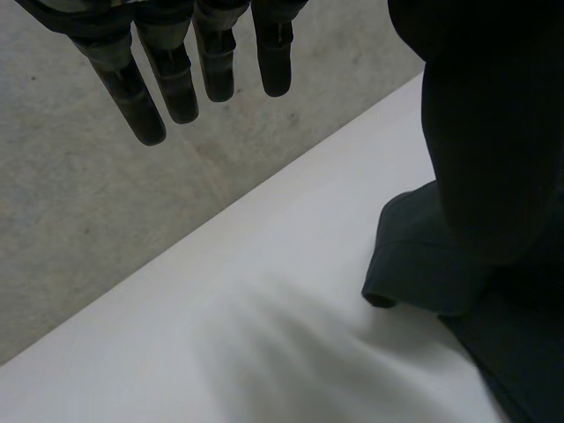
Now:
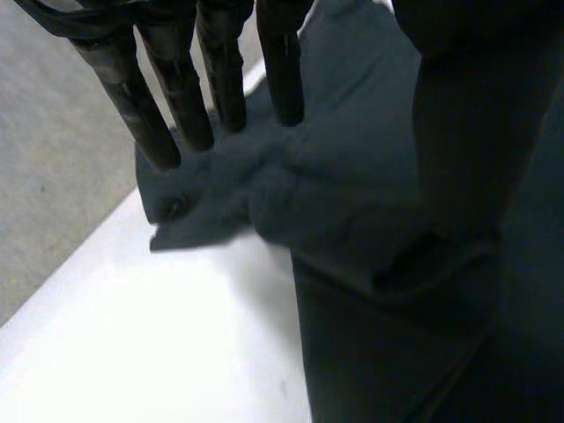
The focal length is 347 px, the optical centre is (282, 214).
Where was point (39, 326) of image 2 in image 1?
[45, 375]
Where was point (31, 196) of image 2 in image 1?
[74, 237]
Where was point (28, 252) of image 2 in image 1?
[54, 291]
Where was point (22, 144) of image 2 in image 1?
[82, 186]
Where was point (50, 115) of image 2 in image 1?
[115, 164]
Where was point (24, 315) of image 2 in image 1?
[30, 358]
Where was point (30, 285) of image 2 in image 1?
[44, 325]
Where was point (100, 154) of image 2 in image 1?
[148, 208]
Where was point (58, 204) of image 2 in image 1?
[96, 249]
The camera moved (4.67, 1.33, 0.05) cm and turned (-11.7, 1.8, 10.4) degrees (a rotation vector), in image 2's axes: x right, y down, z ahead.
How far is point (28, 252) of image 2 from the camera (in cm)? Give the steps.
Match in image 1: (54, 291)
Lens distortion: small
Without the rotation = (54, 291) rotated by (11.7, -1.8, -10.4) degrees = (58, 260)
Disparity in x = 58 − 28 = 30 px
Pixels from centre = 58 − 282 = -224 px
Depth = (focal length × move right − pixels from centre × move ahead) / disparity = (347 × 4.67 − (-224) × 0.05) / 30 = (1620.49 − (-11.2)) / 30 = 1631.69 / 30 = 54.4 cm
